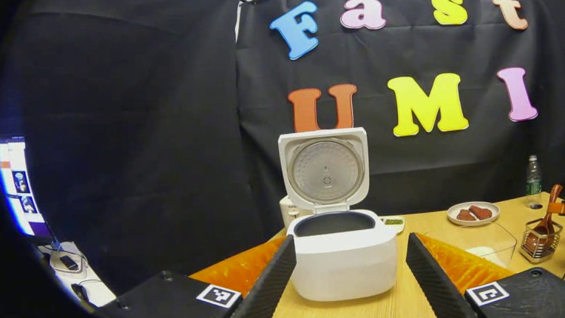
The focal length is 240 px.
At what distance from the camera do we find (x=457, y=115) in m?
0.75

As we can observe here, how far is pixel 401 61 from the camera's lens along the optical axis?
83.3 cm

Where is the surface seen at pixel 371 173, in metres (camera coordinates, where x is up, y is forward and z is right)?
(-0.073, 0.924, 0.364)

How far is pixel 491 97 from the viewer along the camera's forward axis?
25.65 inches

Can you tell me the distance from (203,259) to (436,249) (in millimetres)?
989

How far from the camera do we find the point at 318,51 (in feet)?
3.23

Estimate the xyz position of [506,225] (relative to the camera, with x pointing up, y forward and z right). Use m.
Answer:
(-0.271, 0.448, 0.646)

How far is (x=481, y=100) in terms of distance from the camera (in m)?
0.68

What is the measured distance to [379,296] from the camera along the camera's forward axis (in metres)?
0.38

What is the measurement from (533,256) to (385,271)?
0.35 meters

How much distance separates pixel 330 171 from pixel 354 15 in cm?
87.5

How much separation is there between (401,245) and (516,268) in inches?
13.46

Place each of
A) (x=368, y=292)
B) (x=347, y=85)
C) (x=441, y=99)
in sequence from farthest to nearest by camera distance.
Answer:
(x=347, y=85) > (x=441, y=99) > (x=368, y=292)

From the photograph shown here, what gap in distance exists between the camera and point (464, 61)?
69.3 cm

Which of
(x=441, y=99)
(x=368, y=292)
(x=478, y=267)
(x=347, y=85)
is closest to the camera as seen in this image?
(x=478, y=267)

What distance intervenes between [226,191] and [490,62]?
132.1cm

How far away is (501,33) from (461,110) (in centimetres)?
50.4

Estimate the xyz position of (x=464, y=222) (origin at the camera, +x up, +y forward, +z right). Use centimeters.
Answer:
(-25.4, 55.4, 54.2)

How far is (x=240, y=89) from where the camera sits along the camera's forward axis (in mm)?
1094

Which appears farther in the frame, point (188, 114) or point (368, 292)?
point (188, 114)

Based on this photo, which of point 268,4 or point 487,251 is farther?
point 268,4

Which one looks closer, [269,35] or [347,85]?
[347,85]

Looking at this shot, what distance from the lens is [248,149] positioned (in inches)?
44.05
